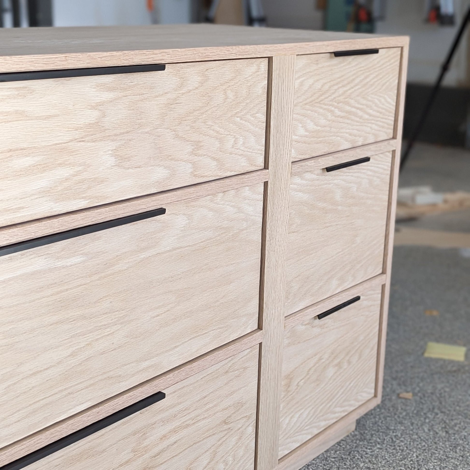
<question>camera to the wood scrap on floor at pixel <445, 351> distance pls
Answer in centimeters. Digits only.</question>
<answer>238.2</answer>
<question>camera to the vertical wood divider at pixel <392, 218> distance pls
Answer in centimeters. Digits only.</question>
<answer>190.1</answer>
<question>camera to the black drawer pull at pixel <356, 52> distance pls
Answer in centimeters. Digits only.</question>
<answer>169.6</answer>
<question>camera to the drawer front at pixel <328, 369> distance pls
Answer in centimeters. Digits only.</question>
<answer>188.1</answer>
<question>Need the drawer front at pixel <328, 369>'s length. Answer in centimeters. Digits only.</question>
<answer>37.9</answer>
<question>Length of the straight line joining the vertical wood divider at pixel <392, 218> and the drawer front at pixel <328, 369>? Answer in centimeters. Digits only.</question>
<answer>32.3</answer>
